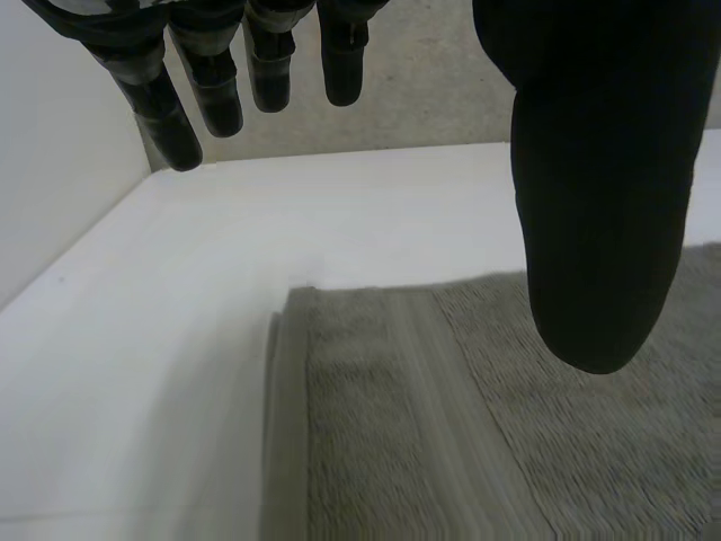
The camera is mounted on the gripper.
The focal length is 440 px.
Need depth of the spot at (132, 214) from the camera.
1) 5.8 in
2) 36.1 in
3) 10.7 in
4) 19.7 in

4

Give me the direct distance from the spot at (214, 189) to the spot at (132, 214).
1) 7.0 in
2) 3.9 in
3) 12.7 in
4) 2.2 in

2

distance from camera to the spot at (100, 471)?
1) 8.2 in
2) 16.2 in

1

